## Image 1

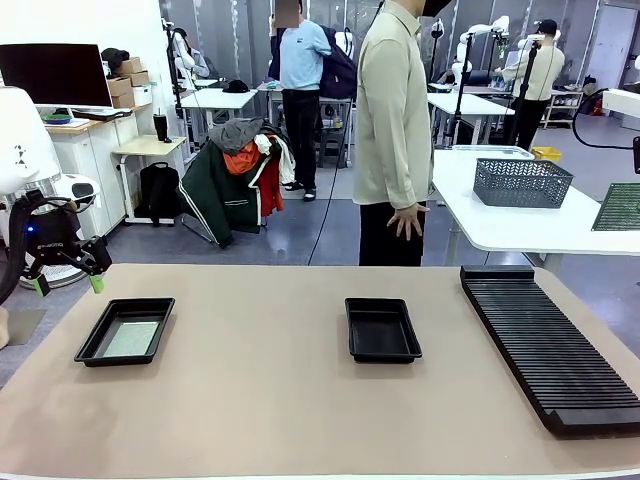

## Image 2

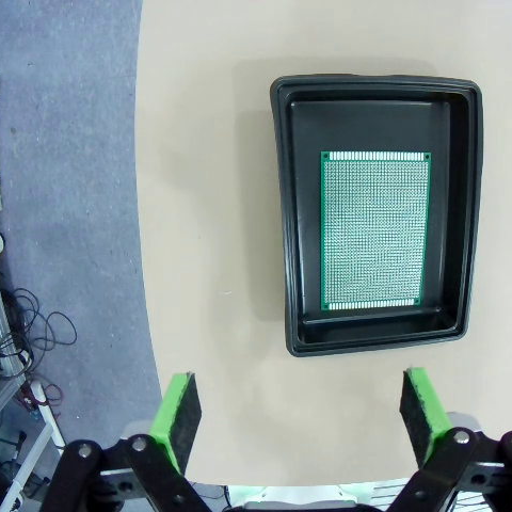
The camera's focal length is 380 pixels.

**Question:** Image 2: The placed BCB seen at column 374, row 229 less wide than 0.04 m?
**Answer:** No.

